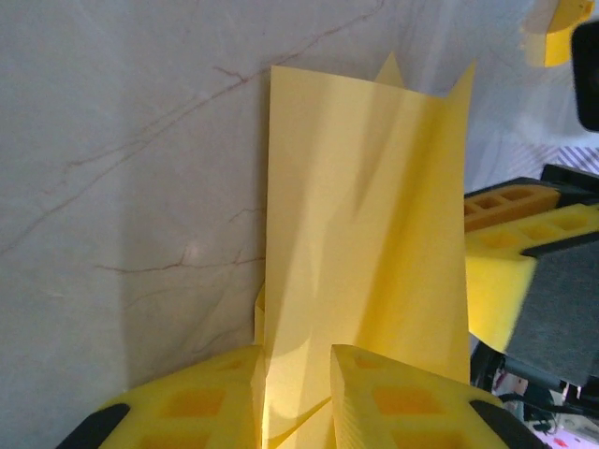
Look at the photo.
Work out how far left or right the yellow paper at (365, 224) is from the claw. Round it. Reply in plain English.

2 centimeters to the right, approximately.

What is the projected distance from the fingertips to the yellow paper at (365, 224) along the approach direction? Round it. Reply in plain English.

Around 3 centimeters forward.

Please tell me if, in the camera image, the end effector must shift up or down to be aimed at the yellow paper at (365, 224). Reply in plain English.

Up, in the camera frame.

